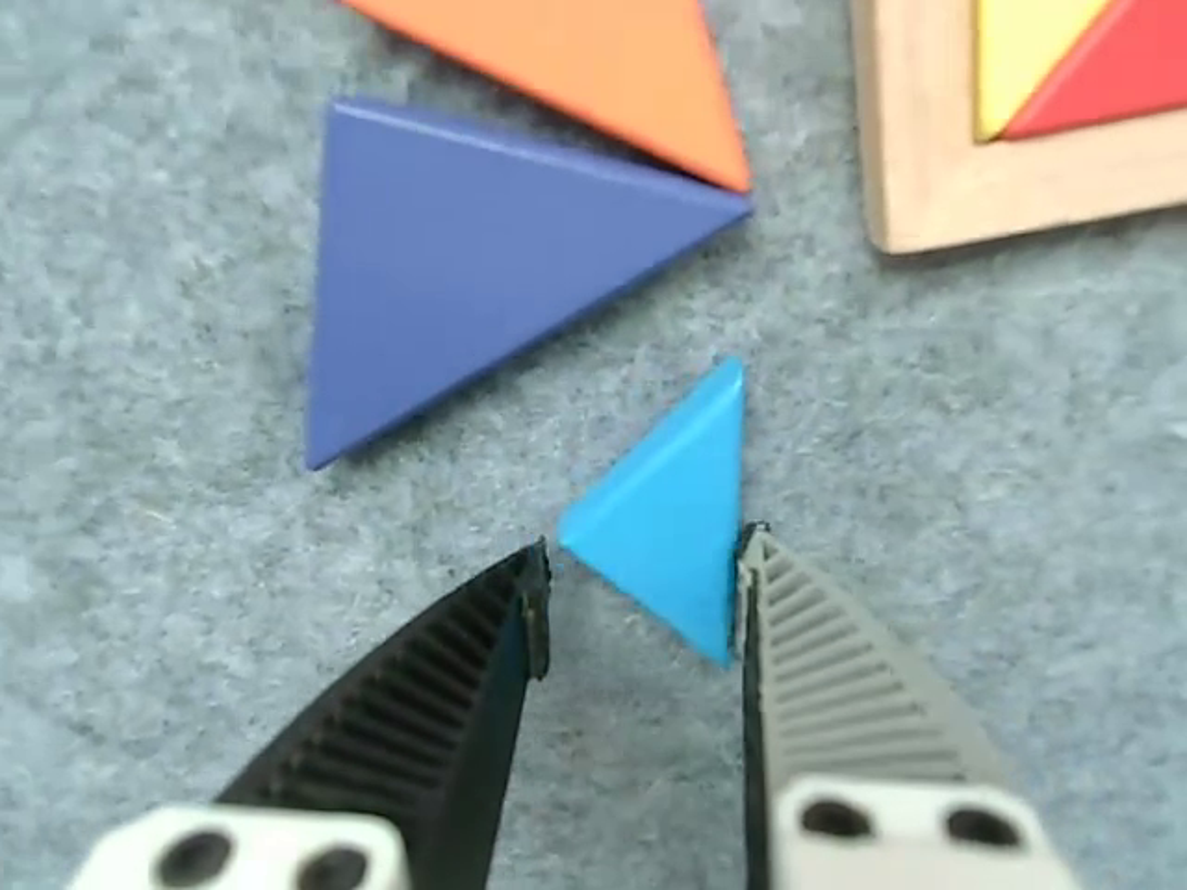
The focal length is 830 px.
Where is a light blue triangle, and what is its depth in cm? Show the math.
Position in the image: (657, 523)
Opposite edges: (579, 501), (738, 511)
Size in pixels = √((738 - 579)² + (511 - 501)²) = 159 px
True size ≈ 2.2 cm
Distance = focal length × true size / size in pixels = 830 × 2.2 / 159 = 11.5 cm
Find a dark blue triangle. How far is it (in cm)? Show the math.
Position in the image: (472, 240)
Opposite edges: (394, 108), (534, 342)
Size in pixels = √((534 - 394)² + (342 - 108)²) = 273 px
True size ≈ 2.9 cm
Distance = focal length × true size / size in pixels = 830 × 2.9 / 273 = 8.8 cm
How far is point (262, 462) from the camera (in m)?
0.119
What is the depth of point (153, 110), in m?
0.098
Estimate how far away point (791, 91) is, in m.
0.096
